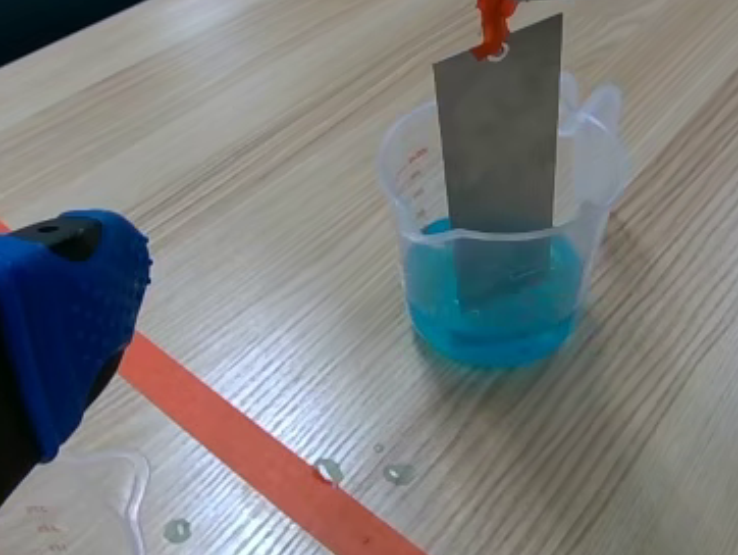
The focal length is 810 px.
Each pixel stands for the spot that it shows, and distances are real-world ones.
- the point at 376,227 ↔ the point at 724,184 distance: 0.184 m.
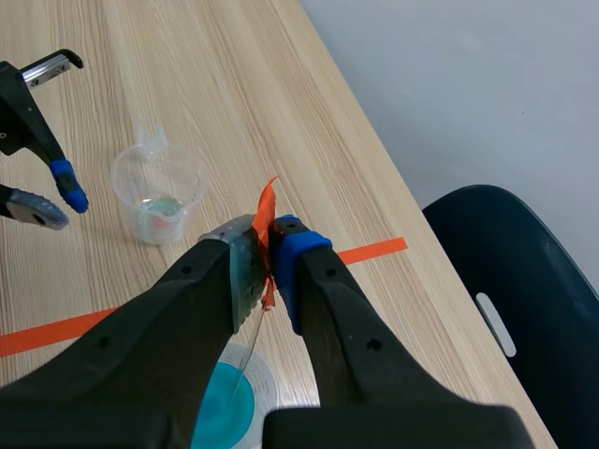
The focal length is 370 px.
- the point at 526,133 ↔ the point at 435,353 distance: 0.764 m.
